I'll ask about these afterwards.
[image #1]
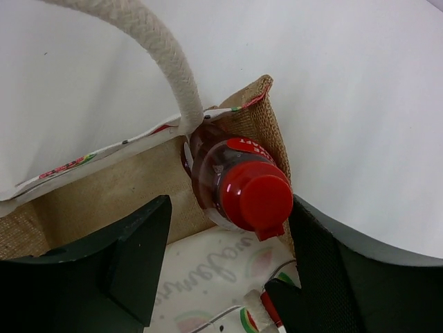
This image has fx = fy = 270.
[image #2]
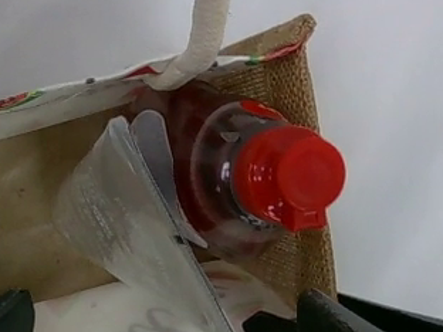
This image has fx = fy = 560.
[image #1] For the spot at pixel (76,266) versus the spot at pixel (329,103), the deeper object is the spot at pixel (329,103).
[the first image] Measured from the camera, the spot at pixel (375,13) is 0.334 m away.
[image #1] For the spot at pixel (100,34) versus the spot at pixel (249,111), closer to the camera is the spot at pixel (249,111).
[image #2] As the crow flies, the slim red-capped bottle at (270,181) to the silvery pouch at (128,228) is 0.049 m.
